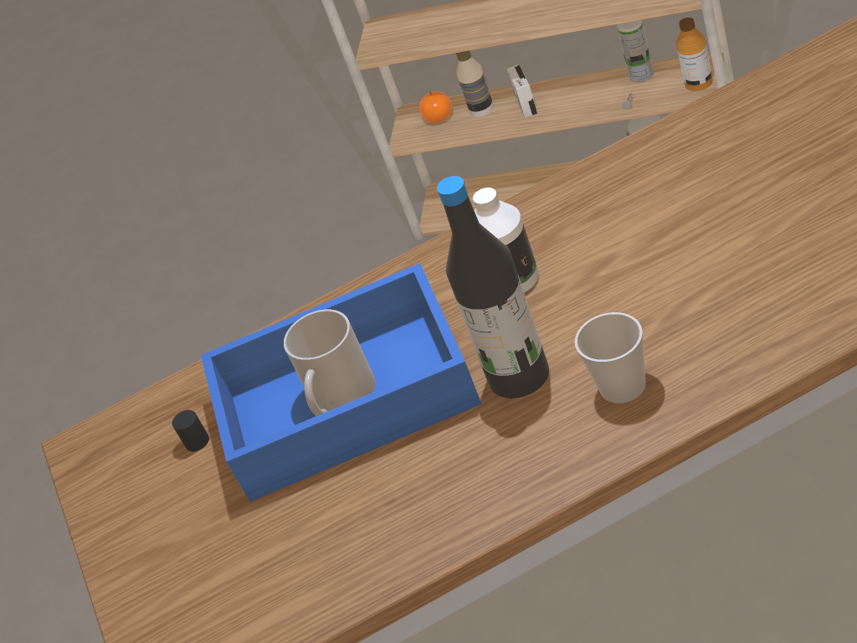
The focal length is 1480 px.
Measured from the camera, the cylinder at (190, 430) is 183 centimeters away.
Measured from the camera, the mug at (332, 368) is 177 centimeters away.
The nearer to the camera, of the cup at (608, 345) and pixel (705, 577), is the cup at (608, 345).
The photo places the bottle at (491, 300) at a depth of 165 centimeters.
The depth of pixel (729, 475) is 261 centimeters.
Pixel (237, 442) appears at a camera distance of 177 centimeters.
